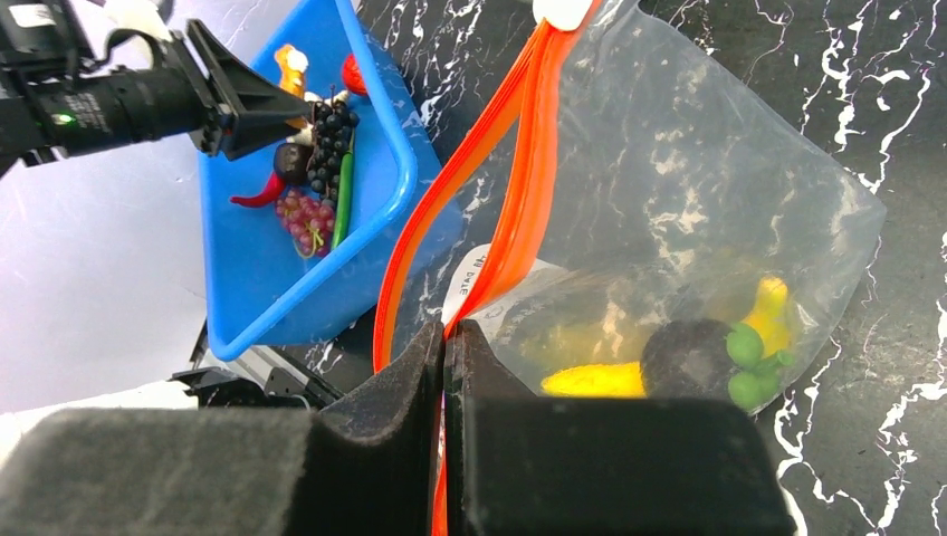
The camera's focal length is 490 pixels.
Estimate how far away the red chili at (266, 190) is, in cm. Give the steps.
True span ~ 6.9 cm
Edges: (241, 205), (283, 181)
Span in the image = sqrt((283 - 241)**2 + (205 - 181)**2) = 48 px
Distance from the camera = focal length * true span / span in the image = 490 * 6.9 / 48 = 70.4 cm
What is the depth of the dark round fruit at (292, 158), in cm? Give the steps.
True span ~ 5.5 cm
Edges: (287, 183), (295, 144)
Span in the image = sqrt((295 - 287)**2 + (183 - 144)**2) = 40 px
Distance from the camera = focal length * true span / span in the image = 490 * 5.5 / 40 = 67.4 cm
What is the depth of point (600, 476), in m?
0.031
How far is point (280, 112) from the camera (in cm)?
45.7
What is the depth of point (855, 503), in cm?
27.8
